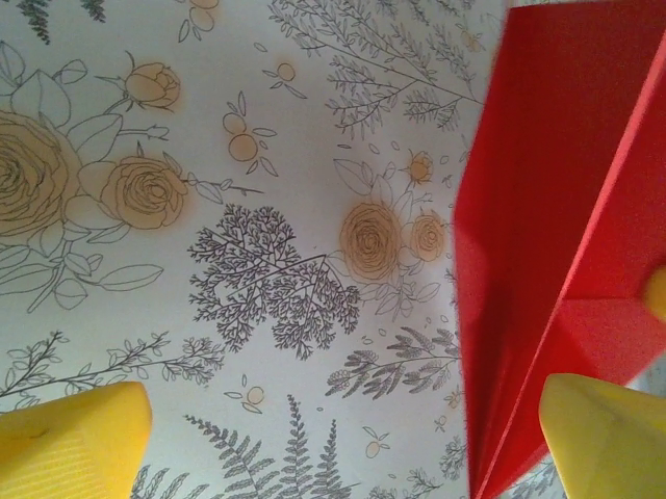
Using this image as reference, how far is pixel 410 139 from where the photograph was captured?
22.4 cm

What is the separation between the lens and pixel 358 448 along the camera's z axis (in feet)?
0.64

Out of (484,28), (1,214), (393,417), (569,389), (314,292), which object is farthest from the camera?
(484,28)

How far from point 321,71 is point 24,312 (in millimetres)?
153

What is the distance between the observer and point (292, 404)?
0.579ft

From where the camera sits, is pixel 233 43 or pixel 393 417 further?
pixel 393 417

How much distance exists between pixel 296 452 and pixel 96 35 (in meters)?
0.18

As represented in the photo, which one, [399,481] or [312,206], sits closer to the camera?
[312,206]

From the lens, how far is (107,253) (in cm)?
13.8

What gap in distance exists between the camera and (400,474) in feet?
0.69

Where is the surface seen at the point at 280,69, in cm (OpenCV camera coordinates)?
(-2.5, -8.0, 17.9)

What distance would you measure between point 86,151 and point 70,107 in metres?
0.01

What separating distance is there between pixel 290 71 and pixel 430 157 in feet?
0.31

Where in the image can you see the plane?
[552, 208]

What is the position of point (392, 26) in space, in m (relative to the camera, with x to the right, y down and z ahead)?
(0.031, -0.122, 0.220)

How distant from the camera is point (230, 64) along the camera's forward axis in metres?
0.17

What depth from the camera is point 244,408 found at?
16.4 centimetres

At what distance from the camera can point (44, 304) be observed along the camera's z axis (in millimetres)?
127
